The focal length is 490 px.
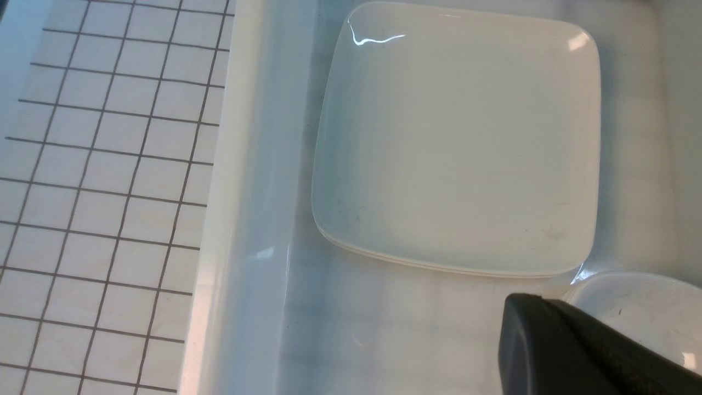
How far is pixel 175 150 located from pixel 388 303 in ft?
0.792

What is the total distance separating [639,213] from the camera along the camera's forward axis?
0.435m

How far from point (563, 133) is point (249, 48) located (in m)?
0.286

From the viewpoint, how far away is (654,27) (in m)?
0.480

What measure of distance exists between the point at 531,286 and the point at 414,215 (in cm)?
11.4

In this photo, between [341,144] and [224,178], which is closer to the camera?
[224,178]

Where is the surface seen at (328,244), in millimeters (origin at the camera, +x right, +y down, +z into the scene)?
(-22, 36, 439)

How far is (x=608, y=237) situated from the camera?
43.1 cm

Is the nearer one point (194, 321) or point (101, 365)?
point (194, 321)

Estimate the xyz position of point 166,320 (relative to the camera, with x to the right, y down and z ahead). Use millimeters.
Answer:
(-160, 100, 427)

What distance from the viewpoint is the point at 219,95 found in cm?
47.7

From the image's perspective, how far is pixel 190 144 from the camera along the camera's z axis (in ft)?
1.528

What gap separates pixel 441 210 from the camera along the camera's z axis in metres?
0.436

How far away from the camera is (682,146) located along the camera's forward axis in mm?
443

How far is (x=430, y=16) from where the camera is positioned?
0.478 meters

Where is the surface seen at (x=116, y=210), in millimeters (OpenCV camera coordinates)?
(-215, 6, 451)

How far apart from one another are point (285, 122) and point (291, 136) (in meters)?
0.026

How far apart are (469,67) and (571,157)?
0.407ft

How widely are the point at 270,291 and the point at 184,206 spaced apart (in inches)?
4.79

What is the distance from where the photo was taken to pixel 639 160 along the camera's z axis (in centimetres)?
44.8

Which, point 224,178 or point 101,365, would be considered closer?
point 224,178
